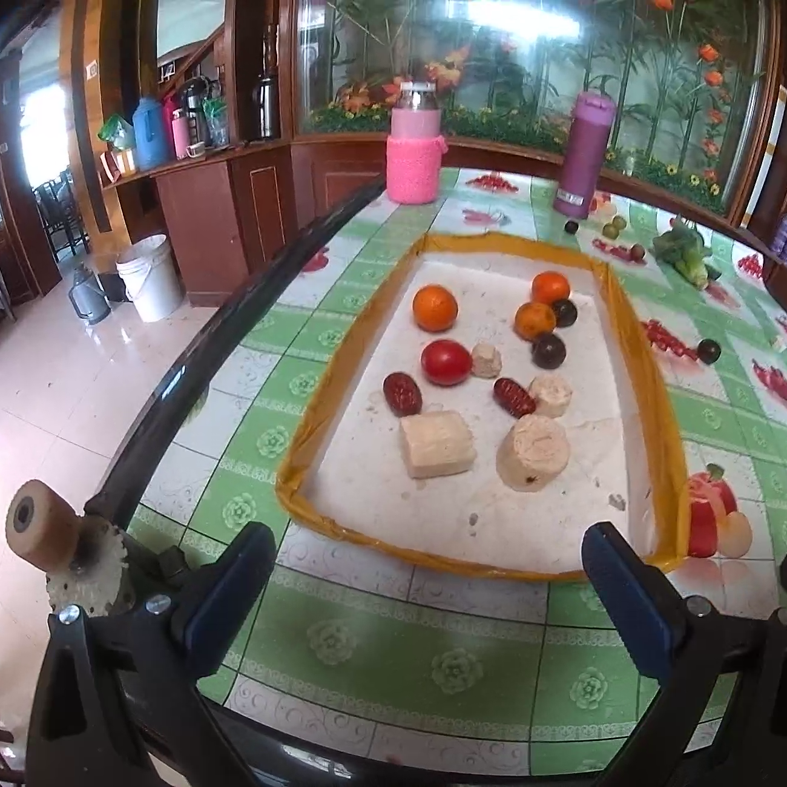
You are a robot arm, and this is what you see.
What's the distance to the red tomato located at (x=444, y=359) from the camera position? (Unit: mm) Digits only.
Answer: 225
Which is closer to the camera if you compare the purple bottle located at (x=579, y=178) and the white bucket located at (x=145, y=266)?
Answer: purple bottle
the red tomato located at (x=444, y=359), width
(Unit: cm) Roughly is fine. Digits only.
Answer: 3
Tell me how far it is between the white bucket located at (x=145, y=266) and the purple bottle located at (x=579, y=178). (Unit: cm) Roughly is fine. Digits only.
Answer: 173
